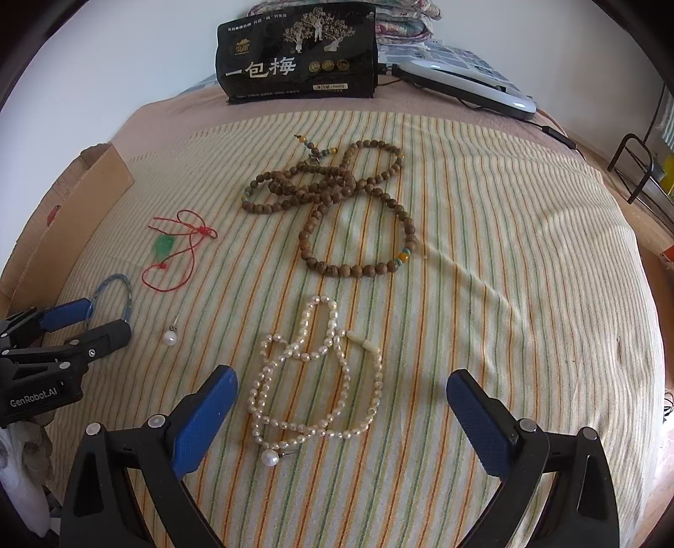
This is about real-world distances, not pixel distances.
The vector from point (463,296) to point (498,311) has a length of 23 millimeters.
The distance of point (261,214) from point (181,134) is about 266 millimeters.
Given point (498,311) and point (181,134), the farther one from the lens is point (181,134).
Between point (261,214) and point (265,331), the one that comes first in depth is point (265,331).
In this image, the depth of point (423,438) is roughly 103 millimeters.
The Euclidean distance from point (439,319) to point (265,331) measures 92 millimeters.
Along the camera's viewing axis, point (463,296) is 132 millimeters out.
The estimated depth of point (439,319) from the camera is 129 millimeters.
